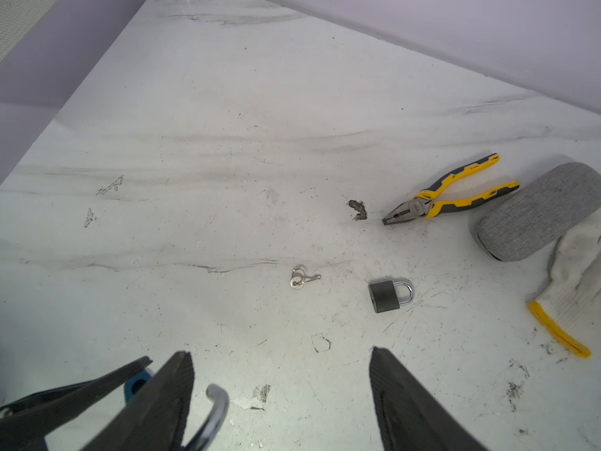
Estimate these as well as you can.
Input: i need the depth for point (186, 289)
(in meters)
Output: 0.329 meters from the camera.
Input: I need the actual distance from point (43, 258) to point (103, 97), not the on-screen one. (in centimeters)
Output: I get 26.3 centimeters.
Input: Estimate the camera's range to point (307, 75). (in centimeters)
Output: Around 41.1 centimeters.
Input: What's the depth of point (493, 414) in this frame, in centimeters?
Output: It's roughly 30.1 centimeters from the lens.
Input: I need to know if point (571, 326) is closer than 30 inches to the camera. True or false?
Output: true
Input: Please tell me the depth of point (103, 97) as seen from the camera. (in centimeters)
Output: About 40.5 centimeters.
